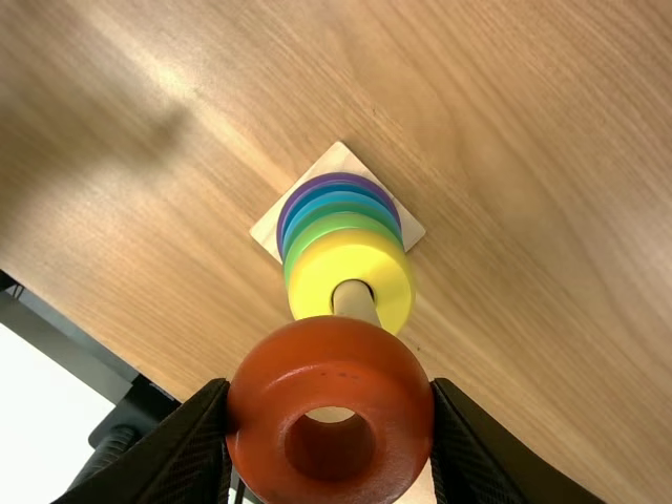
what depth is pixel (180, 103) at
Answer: Somewhere near 26 centimeters.
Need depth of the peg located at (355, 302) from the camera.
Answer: The camera is 14 centimeters from the peg located at (355, 302).
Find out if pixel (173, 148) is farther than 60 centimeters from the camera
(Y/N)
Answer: N
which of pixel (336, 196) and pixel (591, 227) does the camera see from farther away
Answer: It would be pixel (591, 227).
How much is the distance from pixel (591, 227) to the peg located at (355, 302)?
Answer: About 24 centimeters, straight-line.
